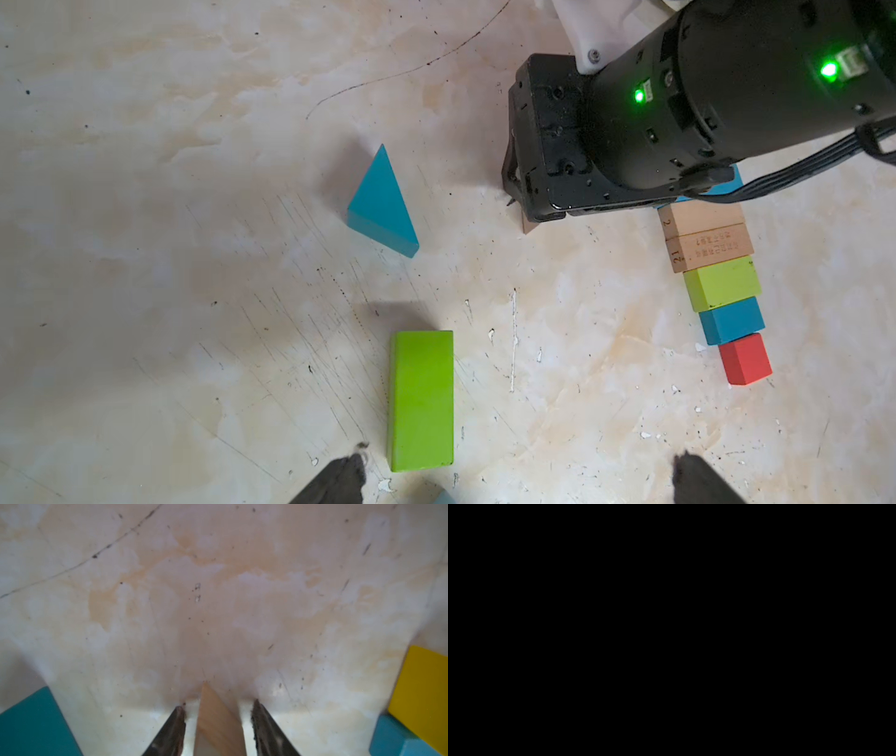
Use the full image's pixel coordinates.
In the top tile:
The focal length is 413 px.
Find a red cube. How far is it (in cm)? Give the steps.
Position in the image: (744, 360)
Edges: (724, 368), (768, 354)
Apparent size = √((768 - 724)² + (368 - 354)²) = 46 px
Actual size ≈ 3.4 cm
Depth = focal length · actual size / apparent size = 413 · 3.4 / 46 = 30.5 cm
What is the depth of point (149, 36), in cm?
21.7
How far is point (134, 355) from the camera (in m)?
0.18
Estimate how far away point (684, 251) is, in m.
0.31
